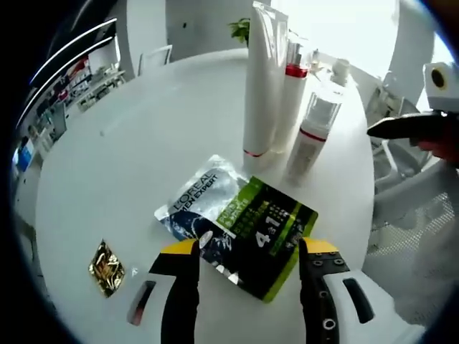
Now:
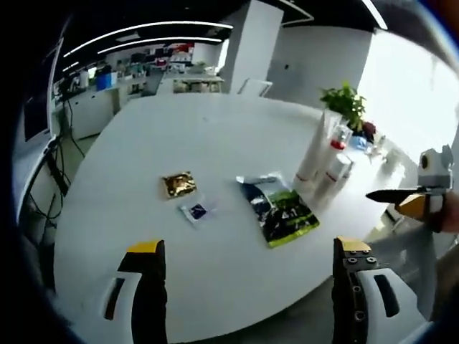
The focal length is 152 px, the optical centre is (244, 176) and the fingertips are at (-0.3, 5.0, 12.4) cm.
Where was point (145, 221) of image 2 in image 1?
out of view
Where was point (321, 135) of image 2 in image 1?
[266, 67]
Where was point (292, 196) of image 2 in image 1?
[256, 191]
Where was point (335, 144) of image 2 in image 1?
[292, 71]
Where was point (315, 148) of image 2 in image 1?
[261, 94]
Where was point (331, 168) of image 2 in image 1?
[307, 117]
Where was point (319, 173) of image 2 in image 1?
[282, 131]
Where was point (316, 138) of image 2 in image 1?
[257, 76]
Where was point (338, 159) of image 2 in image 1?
[317, 98]
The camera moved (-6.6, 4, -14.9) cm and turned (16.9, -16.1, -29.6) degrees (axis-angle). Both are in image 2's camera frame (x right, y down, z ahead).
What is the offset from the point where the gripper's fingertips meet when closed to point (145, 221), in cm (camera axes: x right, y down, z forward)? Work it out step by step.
In image 1: out of view, so can't triangulate
Depth by eye ≈ 20.0 cm
Right of the camera ≈ -16.1 cm
Down from the camera ≈ 7.4 cm
Offset = (right, down, depth) - fingertips = (-16.1, 7.4, 20.0) - (-0.3, 5.0, 12.4) = (-15.8, 2.4, 7.6) cm
Between the fingers? no
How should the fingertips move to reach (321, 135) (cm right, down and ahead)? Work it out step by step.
In image 1: (266, 67)
Lens distortion: too large to triangulate
Depth by eye ≈ 24.2 cm
Right of the camera ≈ 14.0 cm
Down from the camera ≈ -7.3 cm
Offset = (right, down, depth) - fingertips = (14.0, -7.3, 24.2) - (-0.3, 5.0, 12.4) = (14.3, -12.3, 11.8) cm
Between the fingers? no
